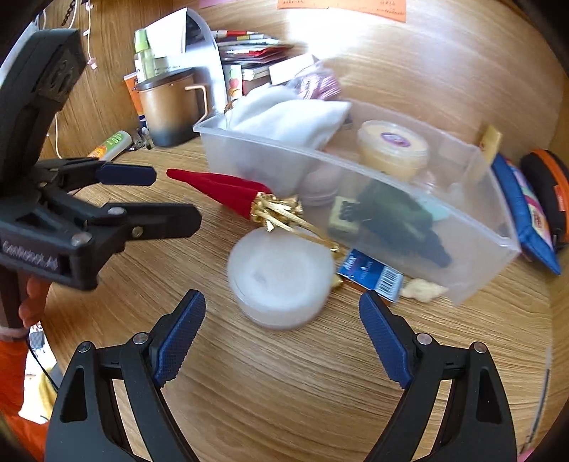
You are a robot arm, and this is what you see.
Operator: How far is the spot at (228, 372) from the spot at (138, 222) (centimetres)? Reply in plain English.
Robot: Approximately 9.9 centimeters.
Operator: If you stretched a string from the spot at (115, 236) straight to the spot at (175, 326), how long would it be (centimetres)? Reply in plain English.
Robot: 4.3 centimeters
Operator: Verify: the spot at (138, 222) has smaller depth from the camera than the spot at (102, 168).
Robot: Yes
